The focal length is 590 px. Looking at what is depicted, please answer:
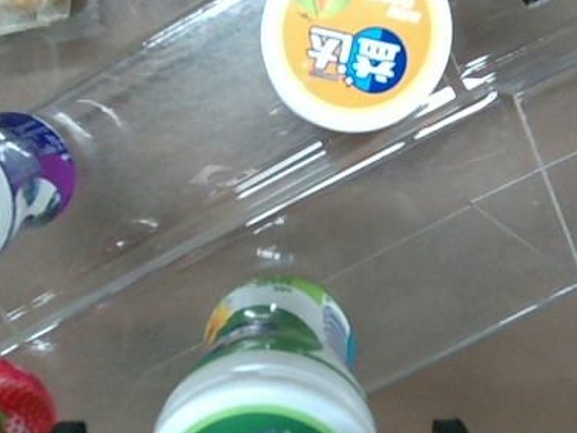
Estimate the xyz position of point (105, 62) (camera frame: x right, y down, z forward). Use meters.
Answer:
(-0.102, -0.086, 0.334)

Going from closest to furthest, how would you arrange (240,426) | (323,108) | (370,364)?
(240,426)
(323,108)
(370,364)

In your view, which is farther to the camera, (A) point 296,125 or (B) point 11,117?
(A) point 296,125

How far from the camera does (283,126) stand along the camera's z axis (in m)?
0.34

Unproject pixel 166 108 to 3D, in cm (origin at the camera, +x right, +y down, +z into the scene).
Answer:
(-6.9, -6.1, 33.7)

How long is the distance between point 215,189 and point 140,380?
14.8 cm

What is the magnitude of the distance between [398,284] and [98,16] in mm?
229

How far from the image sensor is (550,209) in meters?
0.20

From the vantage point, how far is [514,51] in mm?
322

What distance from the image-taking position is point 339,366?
14.4cm

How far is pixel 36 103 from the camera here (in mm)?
342

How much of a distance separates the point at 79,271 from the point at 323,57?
0.25m

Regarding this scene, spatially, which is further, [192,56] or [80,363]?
[192,56]

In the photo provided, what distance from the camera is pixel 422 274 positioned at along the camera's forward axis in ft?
0.69

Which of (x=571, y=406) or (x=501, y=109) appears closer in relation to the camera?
(x=501, y=109)

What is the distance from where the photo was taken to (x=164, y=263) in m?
0.21

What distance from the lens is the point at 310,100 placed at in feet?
0.56

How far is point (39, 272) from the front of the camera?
1.190ft

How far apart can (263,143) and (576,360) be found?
23.8cm

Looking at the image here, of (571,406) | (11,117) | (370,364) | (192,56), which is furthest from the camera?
(571,406)

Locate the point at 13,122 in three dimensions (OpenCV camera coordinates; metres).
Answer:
(-0.109, -0.037, 0.237)

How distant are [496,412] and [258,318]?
0.27 metres

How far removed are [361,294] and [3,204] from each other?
123 mm
